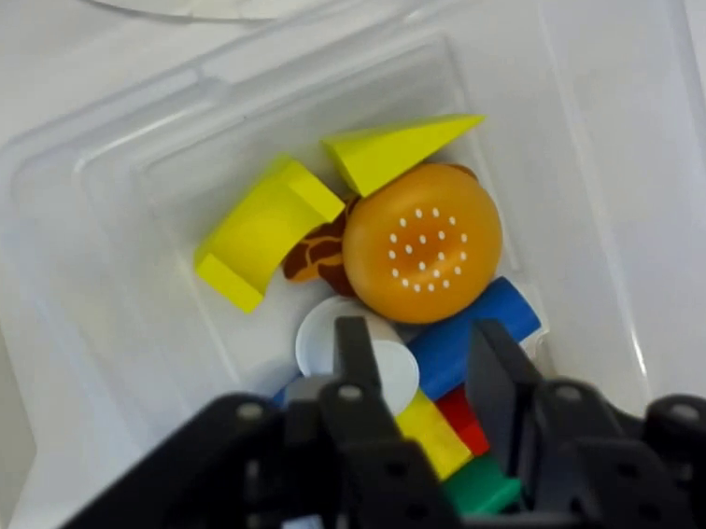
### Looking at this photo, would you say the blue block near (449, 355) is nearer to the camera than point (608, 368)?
Yes

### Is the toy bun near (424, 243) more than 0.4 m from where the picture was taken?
No

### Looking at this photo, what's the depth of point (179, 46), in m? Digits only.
0.276

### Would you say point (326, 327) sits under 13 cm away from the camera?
No

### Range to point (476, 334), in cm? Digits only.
16.5

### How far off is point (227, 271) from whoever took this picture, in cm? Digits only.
26.9

